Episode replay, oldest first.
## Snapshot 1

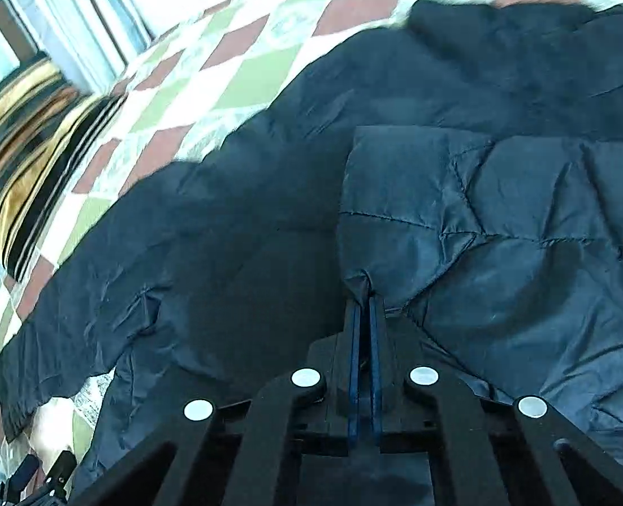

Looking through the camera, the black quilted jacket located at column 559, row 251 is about 0.110m away.
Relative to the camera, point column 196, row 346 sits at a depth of 0.176m.
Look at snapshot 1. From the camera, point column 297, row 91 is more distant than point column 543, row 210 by 0.121m.
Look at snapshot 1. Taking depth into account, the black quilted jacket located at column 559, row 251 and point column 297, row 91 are 0.206m apart.
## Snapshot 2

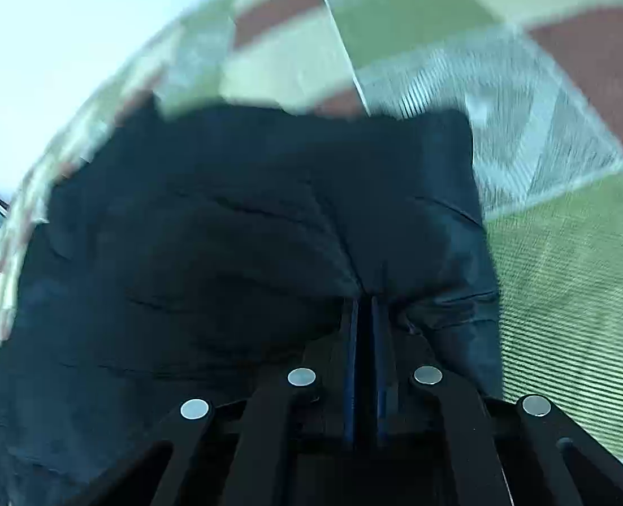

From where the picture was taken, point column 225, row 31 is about 0.308m away.
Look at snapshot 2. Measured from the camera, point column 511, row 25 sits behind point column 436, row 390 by 0.077m.
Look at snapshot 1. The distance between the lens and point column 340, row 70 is 0.220m.
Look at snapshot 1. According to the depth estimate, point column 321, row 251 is 0.175m from the camera.
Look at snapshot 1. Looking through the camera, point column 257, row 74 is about 0.344m away.
